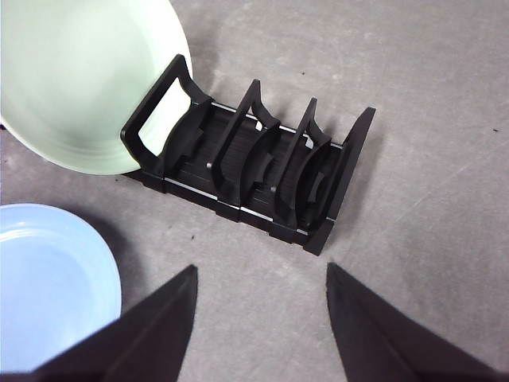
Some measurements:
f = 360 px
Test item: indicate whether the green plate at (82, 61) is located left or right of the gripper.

left

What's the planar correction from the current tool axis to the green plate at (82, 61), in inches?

6.4 left and 2.5 up

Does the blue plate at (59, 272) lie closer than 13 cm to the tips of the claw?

No

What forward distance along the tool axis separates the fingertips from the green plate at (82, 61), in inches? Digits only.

9.5

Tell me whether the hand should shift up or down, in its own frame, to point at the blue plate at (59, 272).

down

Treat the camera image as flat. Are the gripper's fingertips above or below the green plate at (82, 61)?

Below

